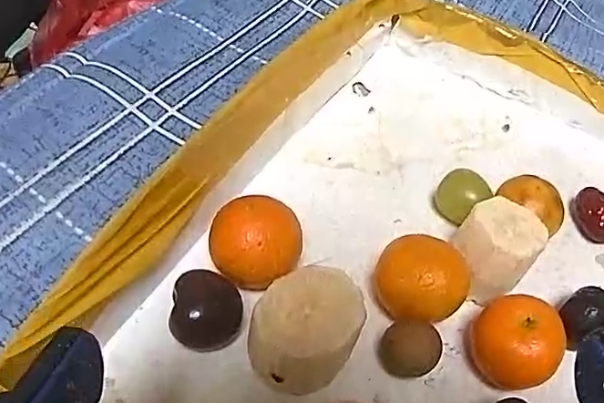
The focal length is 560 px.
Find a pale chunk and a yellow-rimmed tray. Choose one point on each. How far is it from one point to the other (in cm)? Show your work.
Pale chunk: at (503, 238), depth ≈ 20.5 cm
Yellow-rimmed tray: at (406, 86), depth ≈ 31.8 cm
Gap across the image ≈ 7.7 cm
Depth gap = 31.8 − 20.5 = 11.3 cm
Total distance = √(gap across the image² + depth gap²) = √(7.7² + 11.3²) = 13.7 cm
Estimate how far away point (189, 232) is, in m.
0.209
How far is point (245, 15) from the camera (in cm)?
34.9
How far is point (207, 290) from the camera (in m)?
0.182
